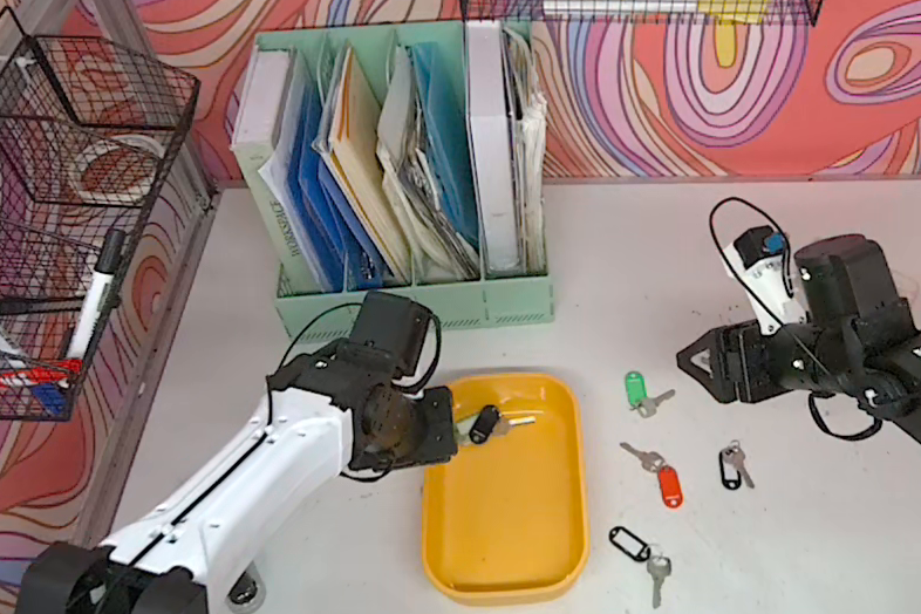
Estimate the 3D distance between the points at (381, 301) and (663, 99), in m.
0.601
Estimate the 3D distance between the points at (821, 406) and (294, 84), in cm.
66.8
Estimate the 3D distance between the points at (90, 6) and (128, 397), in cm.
47.1
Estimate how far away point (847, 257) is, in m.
0.637
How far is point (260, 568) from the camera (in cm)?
88.5
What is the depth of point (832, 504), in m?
0.932
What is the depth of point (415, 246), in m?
1.036
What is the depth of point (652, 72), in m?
1.135
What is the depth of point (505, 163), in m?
0.975
